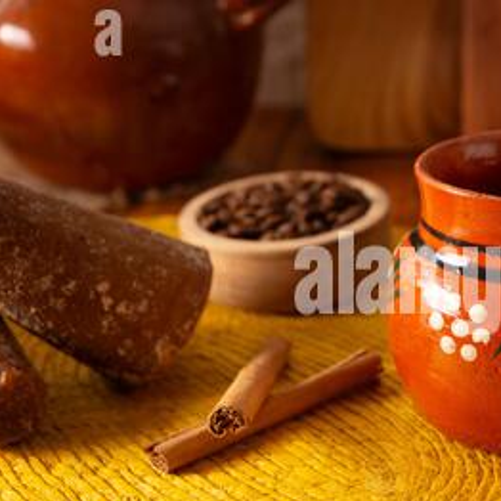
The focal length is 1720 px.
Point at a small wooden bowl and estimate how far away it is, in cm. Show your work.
Pixel: (276, 259)
Edges: (213, 264), (389, 213)
Size in pixels = sqrt((389 - 213)**2 + (264 - 213)**2) = 183 px
True size ~ 6.8 cm
Distance from the camera = focal length * true size / size in pixels = 1720 * 6.8 / 183 = 63.9 cm
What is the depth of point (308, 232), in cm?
64.3
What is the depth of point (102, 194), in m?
0.80
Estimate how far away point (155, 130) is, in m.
0.78
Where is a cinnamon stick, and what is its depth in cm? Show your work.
Pixel: (268, 412)
Edges: (152, 463), (381, 362)
Size in pixels = sqrt((381 - 152)**2 + (463 - 362)**2) = 250 px
True size ~ 8.3 cm
Distance from the camera = focal length * true size / size in pixels = 1720 * 8.3 / 250 = 57.1 cm
